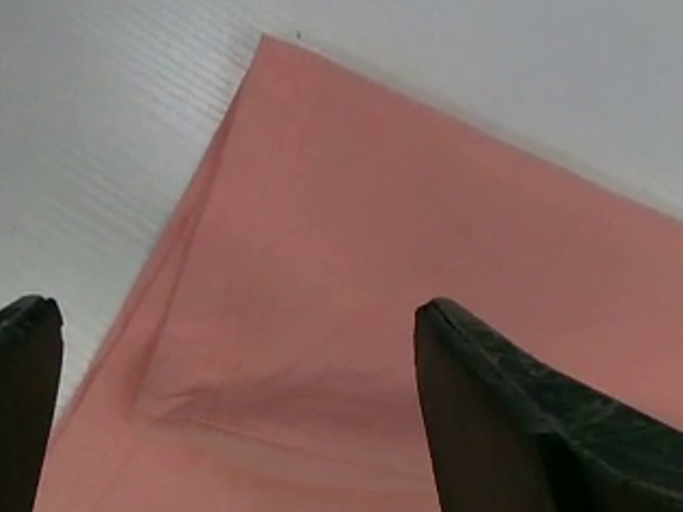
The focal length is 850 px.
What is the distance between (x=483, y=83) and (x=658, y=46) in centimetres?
5.6

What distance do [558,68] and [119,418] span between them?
185 millimetres

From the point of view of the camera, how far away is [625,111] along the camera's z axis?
277mm

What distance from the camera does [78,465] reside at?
0.287 metres

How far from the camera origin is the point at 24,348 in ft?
0.418

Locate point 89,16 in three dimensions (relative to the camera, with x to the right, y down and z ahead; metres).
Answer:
(-0.083, -0.079, 0.268)

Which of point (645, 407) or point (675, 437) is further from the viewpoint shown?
point (645, 407)

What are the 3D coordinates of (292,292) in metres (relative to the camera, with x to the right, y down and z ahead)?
(-0.017, 0.012, 0.282)

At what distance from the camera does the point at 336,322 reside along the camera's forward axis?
28.3 centimetres

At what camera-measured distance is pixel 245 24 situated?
0.887 ft

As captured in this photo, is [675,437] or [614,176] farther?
[614,176]

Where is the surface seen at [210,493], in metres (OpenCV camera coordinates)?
(-0.045, 0.081, 0.290)

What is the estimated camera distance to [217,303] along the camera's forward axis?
0.923ft

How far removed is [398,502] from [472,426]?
189 mm

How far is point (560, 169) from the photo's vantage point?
27.9 centimetres

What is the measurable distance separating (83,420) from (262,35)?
143mm

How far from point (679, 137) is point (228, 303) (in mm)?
156

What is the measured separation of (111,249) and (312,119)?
0.261 ft

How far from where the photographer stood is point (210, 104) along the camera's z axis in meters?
0.273

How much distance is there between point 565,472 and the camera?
0.079m
